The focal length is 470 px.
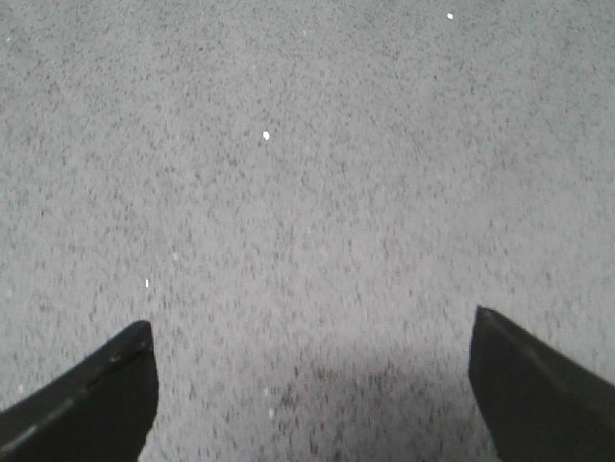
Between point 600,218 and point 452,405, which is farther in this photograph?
point 600,218

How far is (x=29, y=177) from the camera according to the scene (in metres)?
0.321

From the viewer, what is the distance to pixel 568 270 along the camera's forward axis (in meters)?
0.288

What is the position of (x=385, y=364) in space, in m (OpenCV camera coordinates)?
(0.044, 0.078, 0.256)

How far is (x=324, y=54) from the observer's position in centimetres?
39.0

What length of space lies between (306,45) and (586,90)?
22.4 centimetres

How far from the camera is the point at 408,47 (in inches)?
15.59

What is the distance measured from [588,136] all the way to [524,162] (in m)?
0.058

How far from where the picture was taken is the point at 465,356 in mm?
259

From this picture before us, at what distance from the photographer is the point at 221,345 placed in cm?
26.1

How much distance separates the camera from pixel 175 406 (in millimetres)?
244

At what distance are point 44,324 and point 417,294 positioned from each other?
212mm

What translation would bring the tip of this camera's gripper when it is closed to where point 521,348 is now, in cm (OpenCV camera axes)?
(3.9, -0.7, -2.5)

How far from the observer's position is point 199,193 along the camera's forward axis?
1.032ft

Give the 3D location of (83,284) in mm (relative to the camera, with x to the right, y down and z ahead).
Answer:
(-130, 38, 279)

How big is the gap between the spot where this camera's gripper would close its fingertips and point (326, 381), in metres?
0.145

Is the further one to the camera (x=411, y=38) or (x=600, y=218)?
(x=411, y=38)

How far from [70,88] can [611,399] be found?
0.391 meters

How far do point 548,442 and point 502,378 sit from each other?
17 mm

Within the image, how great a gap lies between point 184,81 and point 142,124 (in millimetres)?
52

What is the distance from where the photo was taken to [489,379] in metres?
0.105

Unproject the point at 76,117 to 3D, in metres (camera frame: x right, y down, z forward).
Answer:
(-0.167, -0.075, 0.349)

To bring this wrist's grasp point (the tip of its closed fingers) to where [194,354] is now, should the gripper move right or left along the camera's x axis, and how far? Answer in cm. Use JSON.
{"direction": "left", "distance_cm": 6.3}

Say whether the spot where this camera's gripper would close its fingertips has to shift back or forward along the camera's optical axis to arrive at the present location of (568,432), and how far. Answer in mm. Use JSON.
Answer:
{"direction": "back", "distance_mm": 41}

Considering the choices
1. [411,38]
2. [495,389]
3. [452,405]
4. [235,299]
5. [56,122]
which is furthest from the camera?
[411,38]

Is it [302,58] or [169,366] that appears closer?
[169,366]

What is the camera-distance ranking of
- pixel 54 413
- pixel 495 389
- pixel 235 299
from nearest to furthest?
pixel 54 413
pixel 495 389
pixel 235 299
